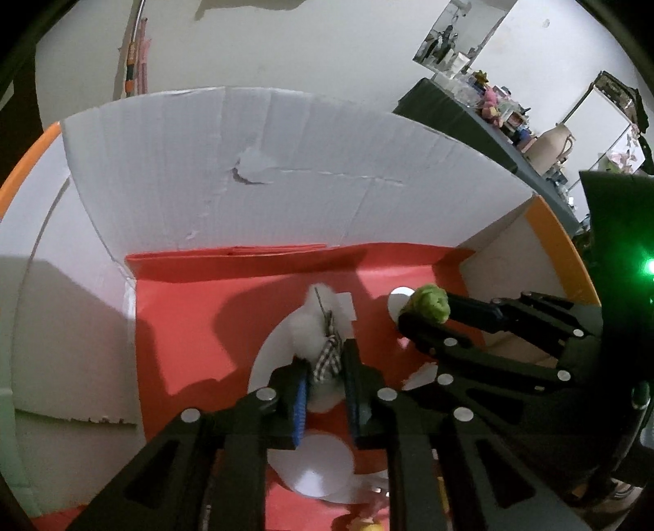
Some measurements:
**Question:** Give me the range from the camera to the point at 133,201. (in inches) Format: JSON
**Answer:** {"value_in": 3.0}

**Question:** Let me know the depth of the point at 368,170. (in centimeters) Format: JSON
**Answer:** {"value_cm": 10.5}

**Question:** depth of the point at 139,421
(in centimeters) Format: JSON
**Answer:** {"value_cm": 8.7}

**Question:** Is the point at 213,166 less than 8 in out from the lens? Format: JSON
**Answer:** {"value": true}

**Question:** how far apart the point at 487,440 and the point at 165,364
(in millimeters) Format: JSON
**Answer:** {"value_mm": 143}

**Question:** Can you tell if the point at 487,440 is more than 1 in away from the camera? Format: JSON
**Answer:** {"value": true}

